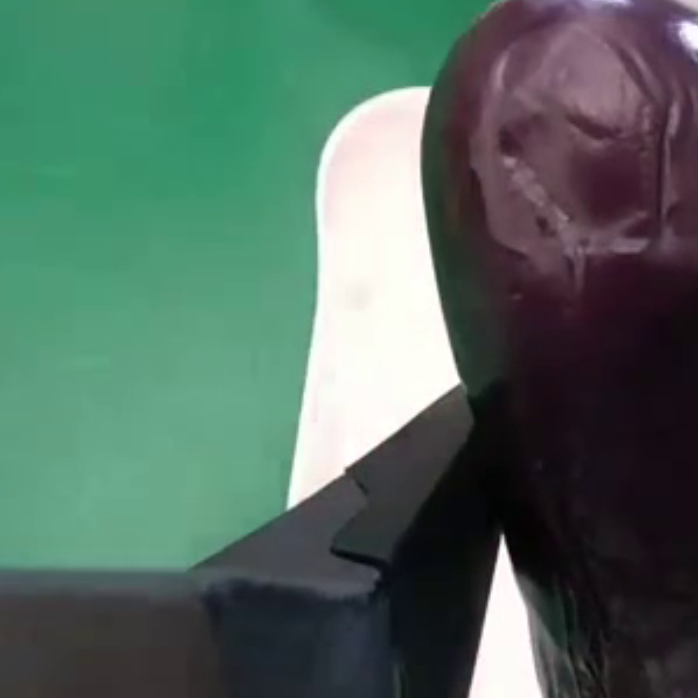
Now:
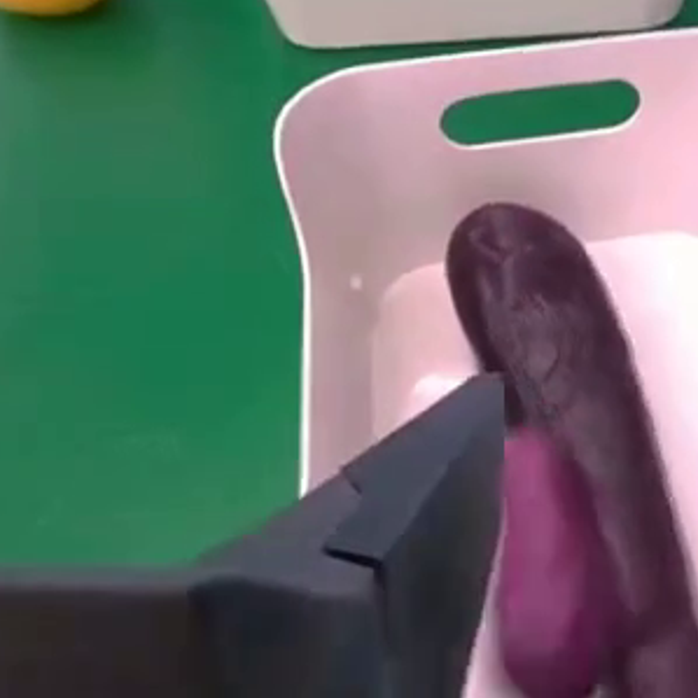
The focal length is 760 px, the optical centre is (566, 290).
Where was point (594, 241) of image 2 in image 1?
hidden
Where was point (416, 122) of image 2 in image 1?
hidden
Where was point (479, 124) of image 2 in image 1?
hidden
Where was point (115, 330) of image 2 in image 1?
[71, 221]
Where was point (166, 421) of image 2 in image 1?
[119, 348]
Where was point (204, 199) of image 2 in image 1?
[193, 80]
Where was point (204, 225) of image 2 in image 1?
[189, 114]
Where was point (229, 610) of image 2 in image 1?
on the gripper
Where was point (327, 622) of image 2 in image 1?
on the gripper
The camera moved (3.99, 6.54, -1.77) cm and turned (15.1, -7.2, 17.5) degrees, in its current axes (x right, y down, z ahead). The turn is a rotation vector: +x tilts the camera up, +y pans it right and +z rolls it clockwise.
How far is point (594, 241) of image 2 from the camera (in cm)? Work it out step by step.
Match in image 1: hidden, so can't triangulate
Estimated depth ≈ 25.8 cm
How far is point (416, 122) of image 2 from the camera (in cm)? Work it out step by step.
Match in image 1: hidden, so can't triangulate
Estimated depth ≈ 20.6 cm
